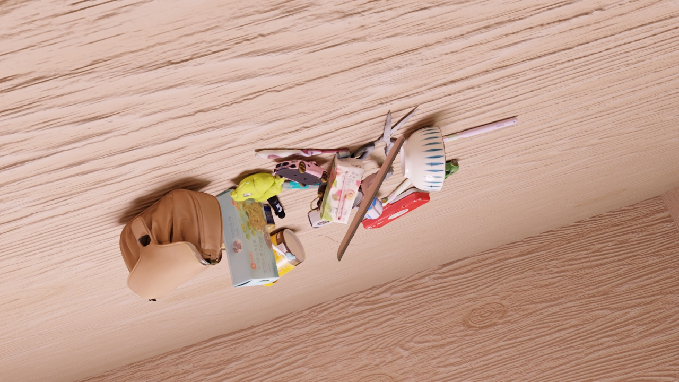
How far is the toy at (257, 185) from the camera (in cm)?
86.4
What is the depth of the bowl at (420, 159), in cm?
87.6
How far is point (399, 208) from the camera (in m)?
1.269
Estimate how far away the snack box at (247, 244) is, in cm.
88.4
